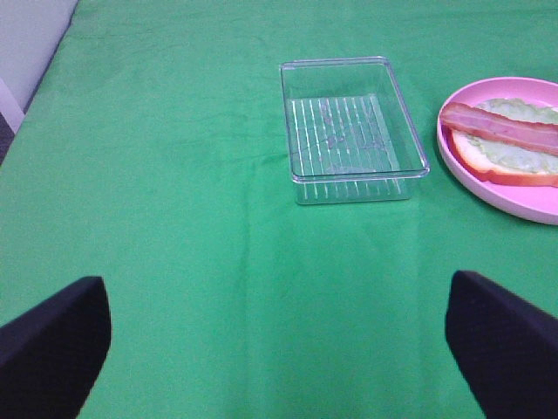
(1) How far left or right should I steer the arm to line up with the plate at (x=529, y=202)?
Solution: 25.9 centimeters right.
(2) What forward distance along the gripper's pointing direction separates the fingertips from the plate at (x=529, y=202)?
Solution: ~30.0 centimeters.
(3) Left or right of the claw is the bread slice at (x=467, y=154)?
Solution: Right.
(4) Estimate the left/right move needed to align the gripper with the bacon strip at (x=479, y=122).
Solution: 22.8 centimeters right.
(5) remaining TCP advance to the bread slice at (x=467, y=154)?
Solution: ~33.7 centimeters.
